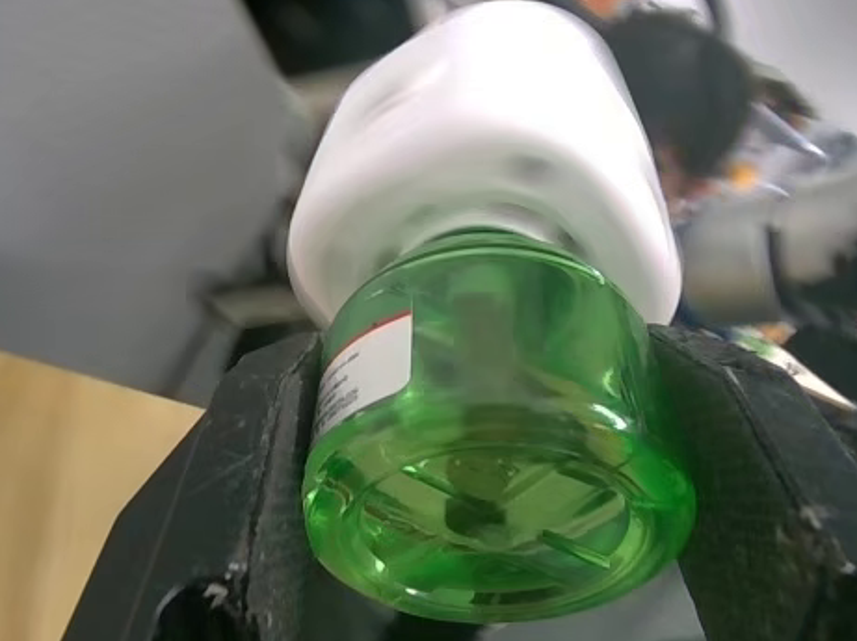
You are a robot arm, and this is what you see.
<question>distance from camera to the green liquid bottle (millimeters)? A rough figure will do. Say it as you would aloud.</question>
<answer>seventy millimetres</answer>
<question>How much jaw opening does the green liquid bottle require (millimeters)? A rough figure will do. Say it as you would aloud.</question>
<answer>forty millimetres</answer>
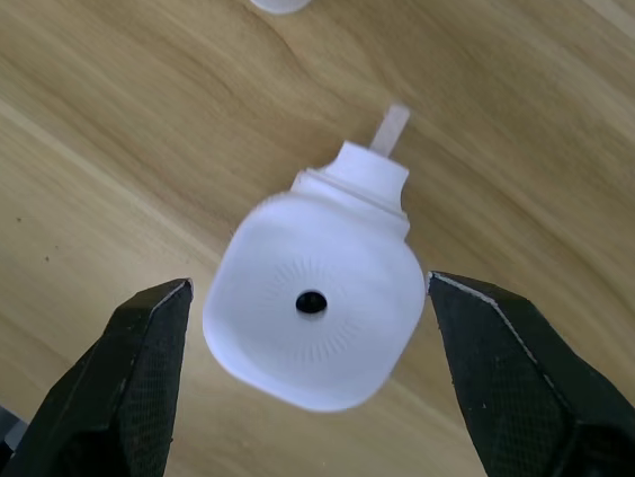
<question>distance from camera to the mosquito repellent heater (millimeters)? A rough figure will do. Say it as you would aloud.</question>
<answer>one hundred six millimetres</answer>
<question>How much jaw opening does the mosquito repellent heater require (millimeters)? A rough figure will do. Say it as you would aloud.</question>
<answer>forty-five millimetres</answer>
